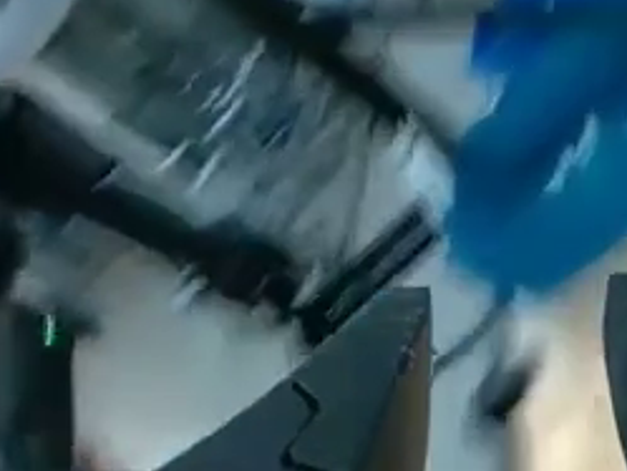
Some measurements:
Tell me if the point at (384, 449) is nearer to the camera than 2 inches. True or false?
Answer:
False
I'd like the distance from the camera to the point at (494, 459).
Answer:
Around 20.4 inches
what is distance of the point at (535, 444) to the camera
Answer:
Around 19.4 inches
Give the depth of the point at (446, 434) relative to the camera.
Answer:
Around 22.5 inches
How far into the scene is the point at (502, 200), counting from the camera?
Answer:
Around 26.1 inches
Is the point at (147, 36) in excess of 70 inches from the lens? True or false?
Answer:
True
